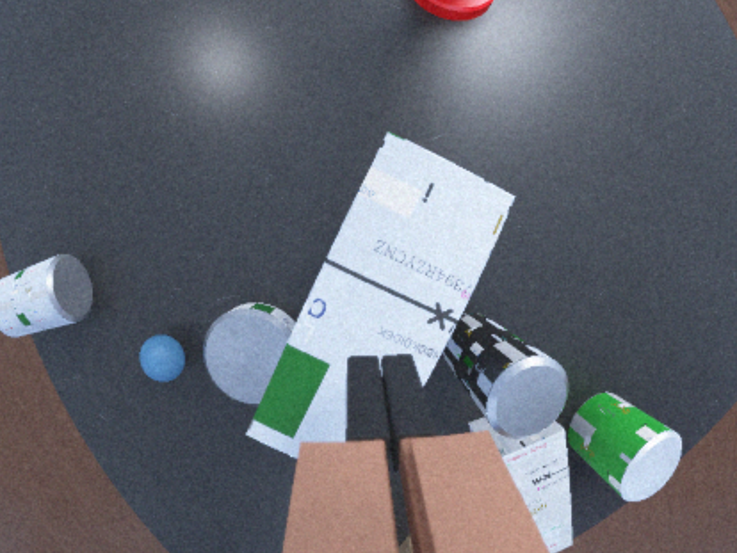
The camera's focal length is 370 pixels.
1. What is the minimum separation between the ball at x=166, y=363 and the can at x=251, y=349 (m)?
0.026
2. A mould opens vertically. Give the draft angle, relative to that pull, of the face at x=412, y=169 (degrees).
90
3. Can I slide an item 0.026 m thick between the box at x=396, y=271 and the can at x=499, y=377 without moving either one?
yes
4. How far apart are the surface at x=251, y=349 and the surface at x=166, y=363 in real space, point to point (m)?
0.081
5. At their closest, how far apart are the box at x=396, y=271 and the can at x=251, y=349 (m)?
0.005
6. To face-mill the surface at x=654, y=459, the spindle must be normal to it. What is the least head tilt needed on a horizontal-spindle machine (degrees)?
89
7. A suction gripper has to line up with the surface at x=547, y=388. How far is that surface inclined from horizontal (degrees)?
0
